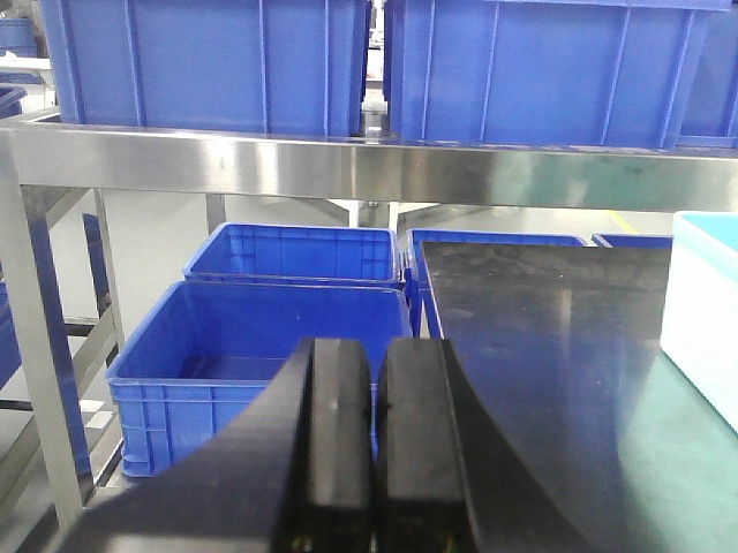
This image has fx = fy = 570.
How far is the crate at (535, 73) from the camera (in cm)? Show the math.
Real size ≈ 32.6 cm
Edges: (392, 73), (694, 73)
Apparent size = 694 - 392 = 302 px
Distance from the camera = focal length · real size / apparent size = 570 · 32.6 / 302 = 61.5 cm
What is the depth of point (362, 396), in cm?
10.0
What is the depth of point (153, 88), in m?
0.616
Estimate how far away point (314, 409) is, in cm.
9.6
